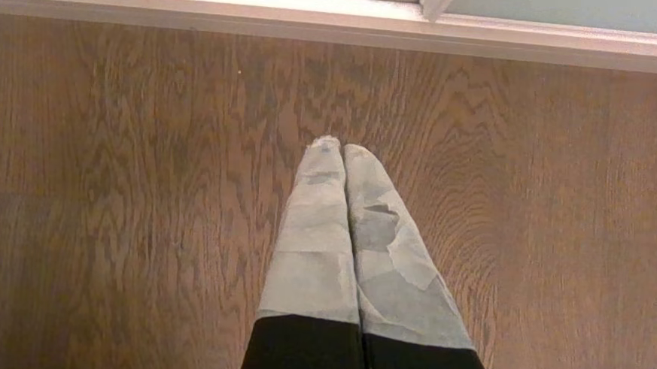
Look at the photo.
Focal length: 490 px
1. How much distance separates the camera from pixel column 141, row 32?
Measured from the camera, pixel column 141, row 32 is 22.2in away.
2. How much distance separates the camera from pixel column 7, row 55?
Measured from the camera, pixel column 7, row 55 is 21.5in away.
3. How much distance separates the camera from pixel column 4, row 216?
Measured from the camera, pixel column 4, row 216 is 21.1in away.
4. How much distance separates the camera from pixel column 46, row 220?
Measured from the camera, pixel column 46, row 220 is 21.3in away.
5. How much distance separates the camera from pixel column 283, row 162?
Measured from the camera, pixel column 283, row 162 is 22.6in away.
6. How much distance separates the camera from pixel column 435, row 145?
Measured from the camera, pixel column 435, row 145 is 23.7in away.
